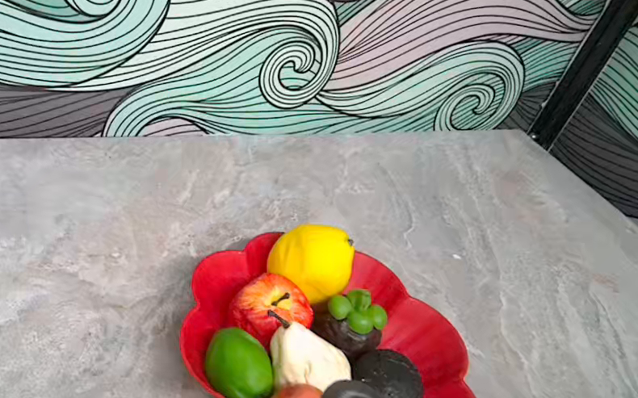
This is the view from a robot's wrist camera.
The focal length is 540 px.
1. From the camera, how far is pixel (x=141, y=312), in inches? Reply in plain English.
Maybe 19.9 inches.
2. What distance is pixel (x=598, y=77) from the camera at, in inches? Reply in plain English.
It's 40.8 inches away.
3. In this photo, does pixel (x=480, y=396) lie less than 50 inches from the point the shot was taken from? Return a boolean.
True
4. Pixel (x=95, y=391) further away than pixel (x=568, y=371)? Return a boolean.
False
5. Measure how far pixel (x=461, y=270) and pixel (x=95, y=391) are from each other. Measure in inches. Reply in plain English.
Looks like 17.8 inches.
6. Tell me the distance from the viewpoint to pixel (x=461, y=270). Measure in inches. Reply in plain English.
28.3 inches from the camera.
7. Please compute the straight-line distance between pixel (x=218, y=113) and pixel (x=480, y=396). Measure in inches. Reply in plain English.
Somewhere around 18.2 inches.
8. What's the spatial distance between pixel (x=568, y=371) and pixel (x=598, y=77), in inches? Reply in plain English.
21.5 inches or so.
